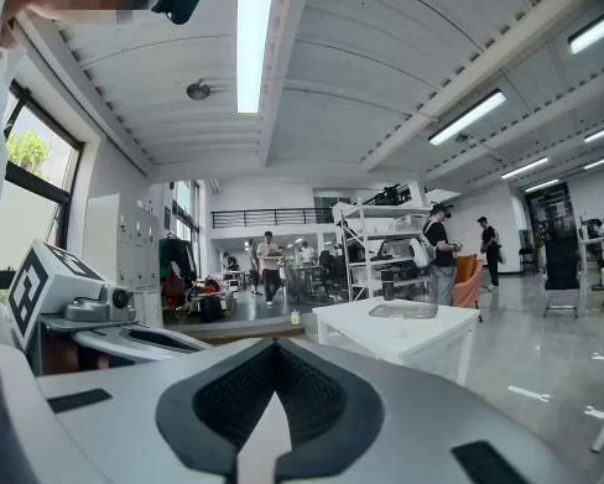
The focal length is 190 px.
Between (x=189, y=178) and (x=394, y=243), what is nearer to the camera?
(x=189, y=178)

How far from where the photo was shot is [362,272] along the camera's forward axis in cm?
301.2

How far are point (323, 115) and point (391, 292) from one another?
222.2 centimetres

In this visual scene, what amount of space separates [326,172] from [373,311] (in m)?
2.822

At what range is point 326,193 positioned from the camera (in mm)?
6116

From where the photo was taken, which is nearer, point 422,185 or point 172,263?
point 172,263

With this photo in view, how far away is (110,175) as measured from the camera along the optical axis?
4.979 ft

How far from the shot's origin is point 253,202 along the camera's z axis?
5891 mm

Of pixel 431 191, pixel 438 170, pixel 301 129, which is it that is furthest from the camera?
pixel 431 191

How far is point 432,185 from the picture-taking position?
4.219m

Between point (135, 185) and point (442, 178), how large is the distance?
6509 mm

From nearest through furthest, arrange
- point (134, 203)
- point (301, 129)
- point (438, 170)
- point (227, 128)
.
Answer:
1. point (134, 203)
2. point (227, 128)
3. point (301, 129)
4. point (438, 170)

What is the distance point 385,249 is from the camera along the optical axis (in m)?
3.135

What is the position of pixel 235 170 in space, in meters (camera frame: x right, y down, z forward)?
(-1.053, -1.177, 2.802)

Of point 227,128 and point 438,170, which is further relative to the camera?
point 438,170

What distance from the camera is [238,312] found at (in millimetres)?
3247

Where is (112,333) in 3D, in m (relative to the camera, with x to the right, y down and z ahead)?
(-0.142, 0.070, 0.090)

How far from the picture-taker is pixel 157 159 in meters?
2.361

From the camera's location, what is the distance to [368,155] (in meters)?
3.276

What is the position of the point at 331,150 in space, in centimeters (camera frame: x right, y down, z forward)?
(52.0, -156.6, 304.2)

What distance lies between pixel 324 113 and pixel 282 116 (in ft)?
1.766

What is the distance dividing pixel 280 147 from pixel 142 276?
2.663m

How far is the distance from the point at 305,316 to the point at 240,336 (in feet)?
3.482
